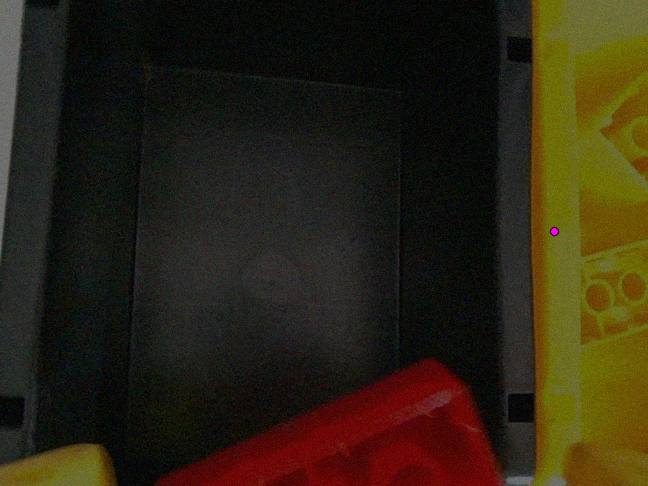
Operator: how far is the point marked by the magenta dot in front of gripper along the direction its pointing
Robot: 0.048 metres.
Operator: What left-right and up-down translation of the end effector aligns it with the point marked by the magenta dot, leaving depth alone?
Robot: Right: 0.053 metres / up: 0.030 metres.
